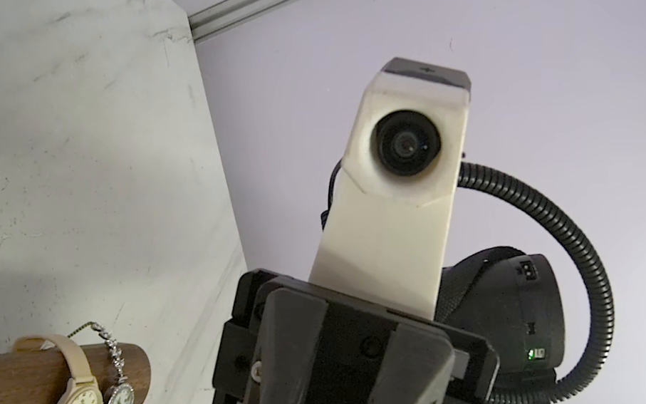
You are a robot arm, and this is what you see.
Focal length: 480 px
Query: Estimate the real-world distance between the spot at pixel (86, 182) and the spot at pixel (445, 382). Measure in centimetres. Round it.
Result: Approx. 42 centimetres.
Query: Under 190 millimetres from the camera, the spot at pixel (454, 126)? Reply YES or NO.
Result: YES.
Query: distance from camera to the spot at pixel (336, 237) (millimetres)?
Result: Approx. 183 millimetres.
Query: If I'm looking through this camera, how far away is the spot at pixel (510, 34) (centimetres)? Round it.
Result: Approx. 77 centimetres.
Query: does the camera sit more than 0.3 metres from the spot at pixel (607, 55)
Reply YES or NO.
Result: YES.
